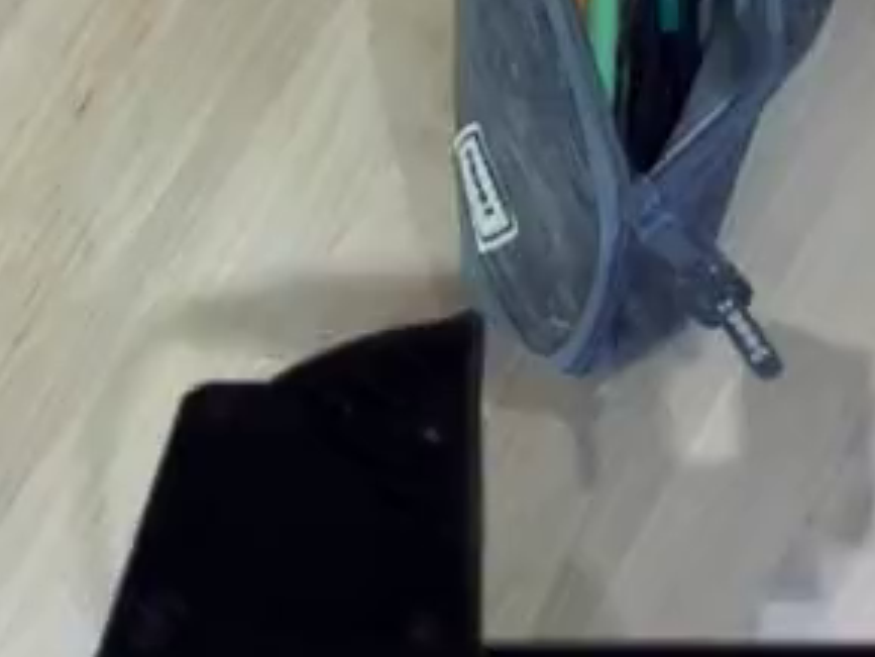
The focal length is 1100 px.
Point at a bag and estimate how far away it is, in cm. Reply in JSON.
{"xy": [594, 261], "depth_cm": 30.0}
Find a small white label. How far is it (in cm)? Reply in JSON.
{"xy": [491, 225], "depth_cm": 33.6}
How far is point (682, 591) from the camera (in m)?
0.367
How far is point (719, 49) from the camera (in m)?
0.337
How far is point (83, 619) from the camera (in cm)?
35.8
